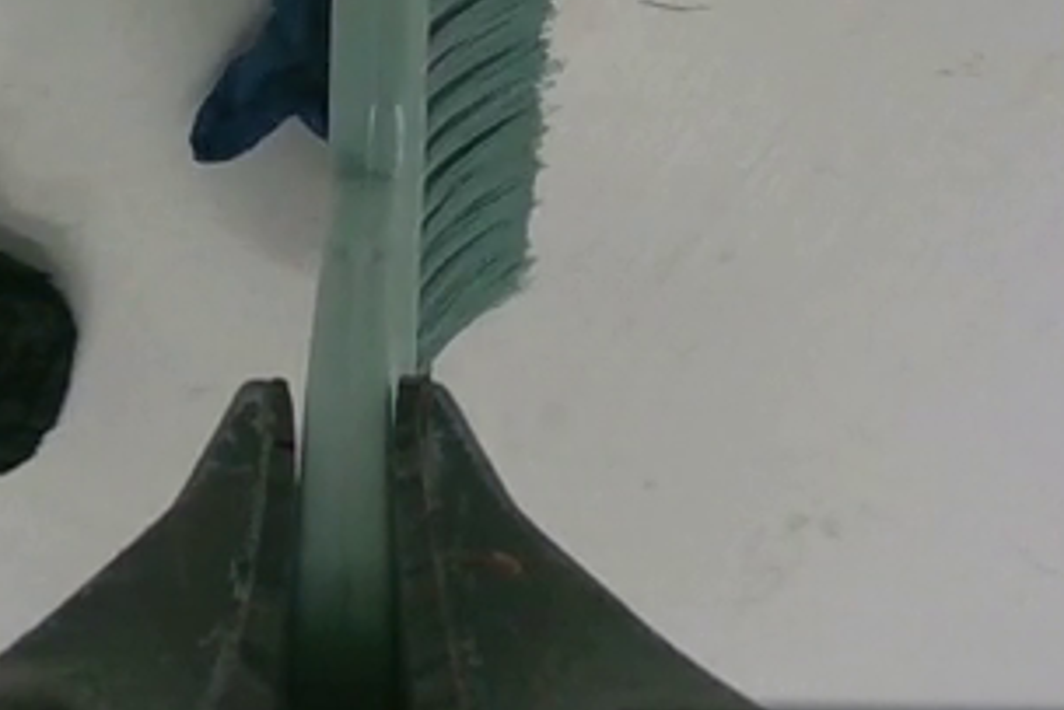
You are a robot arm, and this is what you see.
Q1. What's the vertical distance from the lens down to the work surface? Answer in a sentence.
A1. The camera is at 10.3 inches.

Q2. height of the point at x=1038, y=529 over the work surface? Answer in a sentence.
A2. It's 0.0 inches up.

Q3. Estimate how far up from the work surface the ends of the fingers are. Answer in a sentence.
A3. I'd estimate 5.4 inches.

